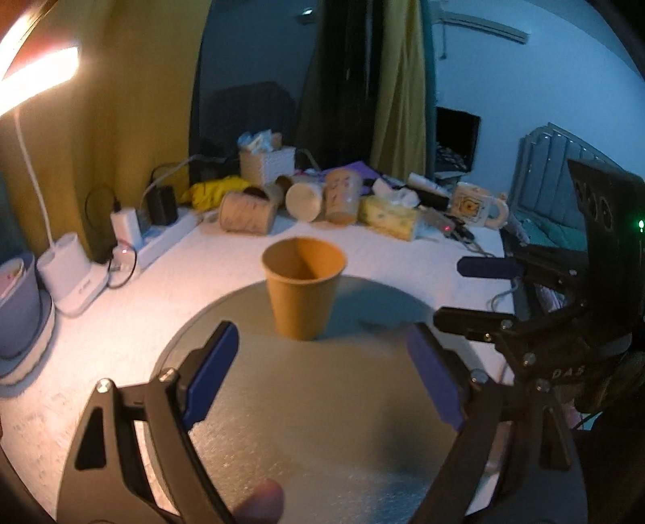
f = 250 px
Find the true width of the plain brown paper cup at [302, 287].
Approx. 0.061 m.
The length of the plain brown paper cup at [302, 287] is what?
Approx. 0.096 m.
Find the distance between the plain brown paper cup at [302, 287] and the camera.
Approx. 0.180 m.
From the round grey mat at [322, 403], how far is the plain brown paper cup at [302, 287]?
Approx. 0.096 m.
